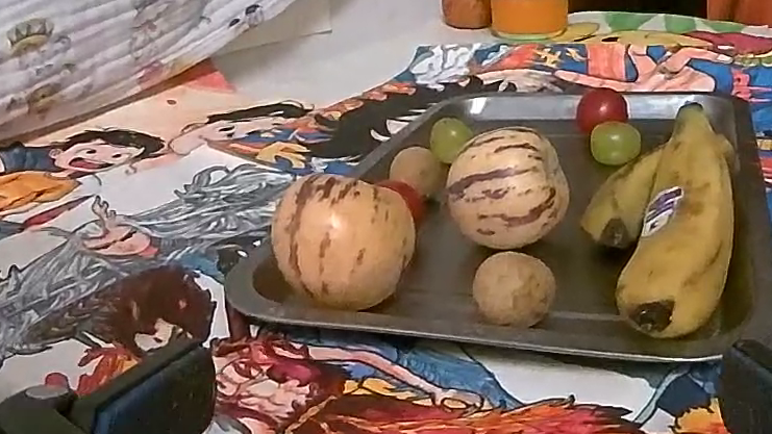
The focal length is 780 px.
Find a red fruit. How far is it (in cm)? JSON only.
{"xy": [604, 106], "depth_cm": 44.6}
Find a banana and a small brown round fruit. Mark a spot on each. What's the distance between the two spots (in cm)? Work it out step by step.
Banana: pixel (668, 295), depth ≈ 22.1 cm
Small brown round fruit: pixel (512, 285), depth ≈ 25.5 cm
Gap across the image ≈ 4.4 cm
Depth gap = 25.5 - 22.1 = 3.4 cm
Distance = √(gap across the image² + depth gap²) = √(4.4² + 3.4²) = 5.6 cm
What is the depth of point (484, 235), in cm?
31.6
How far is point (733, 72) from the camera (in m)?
0.511
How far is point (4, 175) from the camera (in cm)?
44.2
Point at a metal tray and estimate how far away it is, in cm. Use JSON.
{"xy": [755, 295], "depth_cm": 24.7}
